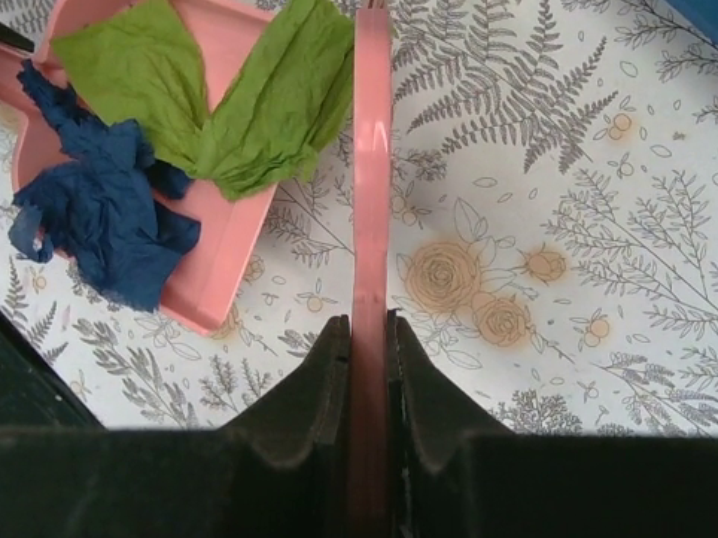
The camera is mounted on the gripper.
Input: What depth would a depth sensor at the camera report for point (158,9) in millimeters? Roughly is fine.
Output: 264 mm
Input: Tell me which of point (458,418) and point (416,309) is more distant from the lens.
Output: point (416,309)
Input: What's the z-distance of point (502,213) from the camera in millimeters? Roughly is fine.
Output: 316 mm
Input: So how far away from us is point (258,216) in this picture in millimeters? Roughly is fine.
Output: 266 mm
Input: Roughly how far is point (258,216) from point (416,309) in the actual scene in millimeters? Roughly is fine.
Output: 114 mm
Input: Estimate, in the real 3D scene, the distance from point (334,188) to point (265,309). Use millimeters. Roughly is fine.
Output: 84 mm
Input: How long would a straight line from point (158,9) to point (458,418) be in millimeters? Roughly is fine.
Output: 251 mm
